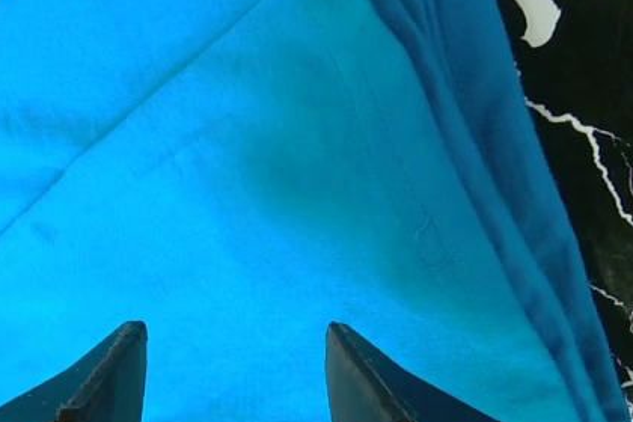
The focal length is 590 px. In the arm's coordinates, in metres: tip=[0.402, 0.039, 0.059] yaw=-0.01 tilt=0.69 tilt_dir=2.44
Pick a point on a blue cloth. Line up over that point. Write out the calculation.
Blue cloth: pixel (237, 127)
Where the gripper would land: (308, 270)
Error right in the picture ≈ -0.021 m
Error up in the picture ≈ 0.042 m
Picture right, in the arm's axes = (cos(yaw), sin(yaw)) = (cos(-0.01), sin(-0.01)) = (1.000, -0.010)
Picture up, in the arm's axes = (-sin(yaw), cos(yaw)) = (0.010, 1.000)
Move = error right × picture right + error up × picture up = -0.021 × (1.000, -0.010) + 0.042 × (0.010, 1.000) = (-0.021, 0.042) m
New position = tip + move = (0.402, 0.039) + (-0.021, 0.042) = (0.381, 0.081) m
Distance to move = √((-0.021)² + 0.042²) = 0.047 m
Lined up before the move (within 0.02 m)? 0.047 ≥ 0.02, so no
